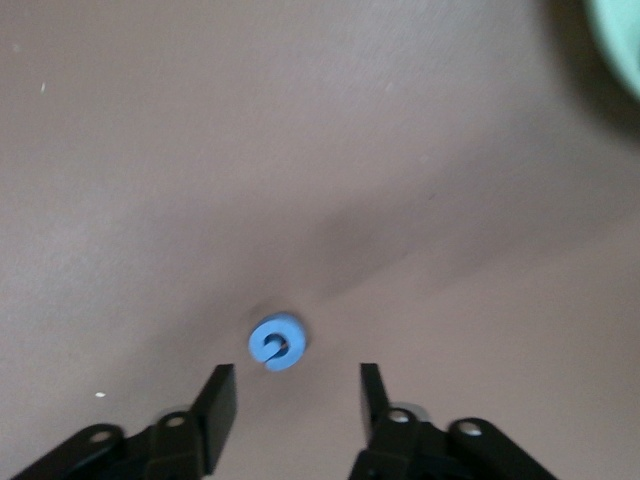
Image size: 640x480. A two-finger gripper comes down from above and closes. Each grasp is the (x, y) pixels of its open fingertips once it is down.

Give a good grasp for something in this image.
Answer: [[232, 334], [321, 346]]

